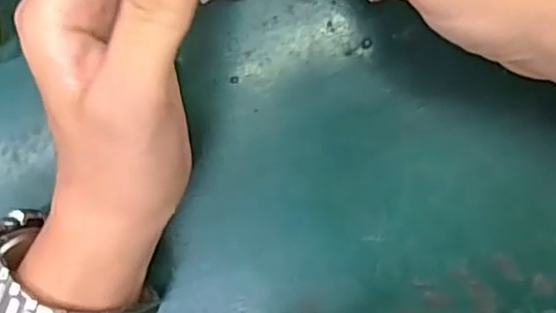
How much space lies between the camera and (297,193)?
0.307 meters

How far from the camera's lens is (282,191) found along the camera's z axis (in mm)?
307

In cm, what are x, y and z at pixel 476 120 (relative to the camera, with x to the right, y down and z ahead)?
(9.1, -1.7, 29.6)

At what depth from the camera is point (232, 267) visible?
30.9cm

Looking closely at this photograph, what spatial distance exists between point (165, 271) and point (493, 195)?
157 mm

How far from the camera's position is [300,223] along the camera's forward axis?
12.13 inches

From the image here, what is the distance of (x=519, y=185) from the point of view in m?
0.300

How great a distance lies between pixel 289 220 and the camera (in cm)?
30.8

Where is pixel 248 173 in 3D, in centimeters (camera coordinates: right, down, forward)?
(-1.4, 0.8, 30.6)

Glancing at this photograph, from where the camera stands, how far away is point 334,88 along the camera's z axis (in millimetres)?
301

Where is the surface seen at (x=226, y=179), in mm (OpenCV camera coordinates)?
(-24, 10, 306)

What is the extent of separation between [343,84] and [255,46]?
45 mm

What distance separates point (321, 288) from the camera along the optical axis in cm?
31.0

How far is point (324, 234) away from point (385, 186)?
37mm

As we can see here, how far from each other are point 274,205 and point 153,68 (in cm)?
12.1

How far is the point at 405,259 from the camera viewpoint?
30.6 cm
